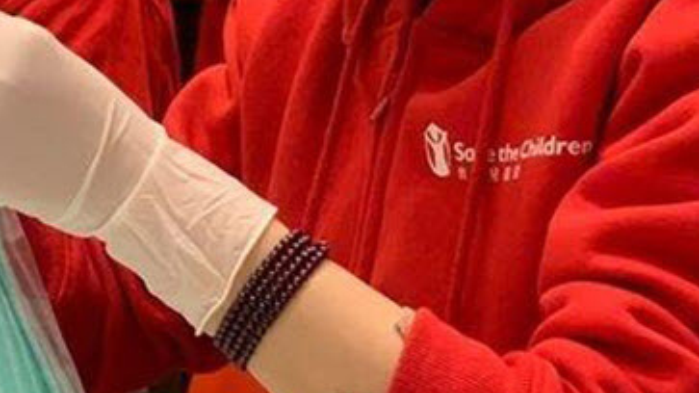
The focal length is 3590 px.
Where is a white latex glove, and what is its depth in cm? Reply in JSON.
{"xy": [72, 155], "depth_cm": 164.8}
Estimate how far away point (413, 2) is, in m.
1.827
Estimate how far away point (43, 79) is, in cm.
164.8
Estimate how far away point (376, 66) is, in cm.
182.3
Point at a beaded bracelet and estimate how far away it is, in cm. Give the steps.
Position in the image: (268, 295)
Edges: (224, 355), (309, 237)
Apparent span = √((309 − 224)² + (355 − 237)²) = 145 px
True span ≈ 6.5 cm
Depth = focal length × true span ÷ apparent span = 3590 × 6.5 ÷ 145 = 160.9 cm
